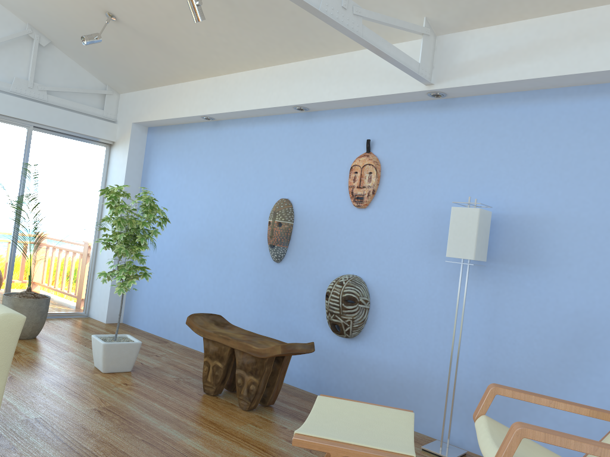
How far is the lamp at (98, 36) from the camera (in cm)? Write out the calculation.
Edges: (84, 45), (114, 16)
Physical size ~ 36.1 cm
Apparent size = sqrt((114 - 84)**2 + (45 - 16)**2) = 42 px
Focal length ~ 530 px
Depth = focal length * physical size / apparent size = 530 * 36.1 / 42 = 455.5 cm
